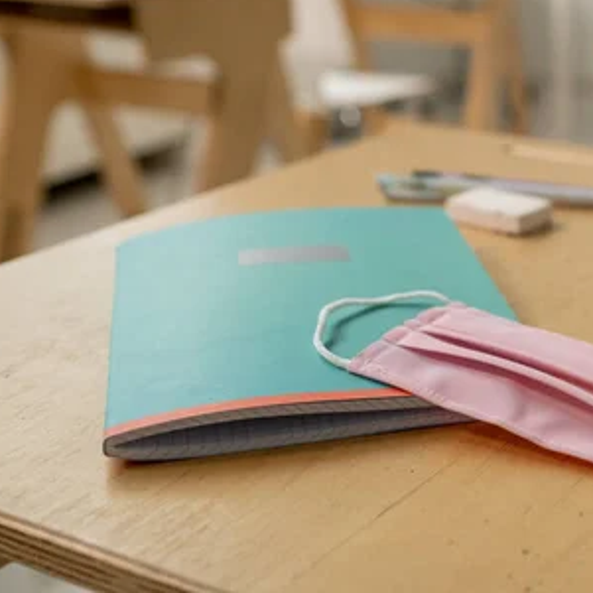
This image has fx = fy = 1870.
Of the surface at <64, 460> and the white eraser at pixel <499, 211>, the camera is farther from the white eraser at pixel <499, 211>.
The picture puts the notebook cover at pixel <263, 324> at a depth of 85.7 centimeters.
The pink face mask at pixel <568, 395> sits 81.7 centimeters from the camera.
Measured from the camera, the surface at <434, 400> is 80.3 centimeters away.
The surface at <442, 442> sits 79.4 centimeters from the camera.
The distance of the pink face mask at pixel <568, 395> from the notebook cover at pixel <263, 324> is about 14.9 centimeters.
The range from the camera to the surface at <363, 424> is 79.6 centimeters.
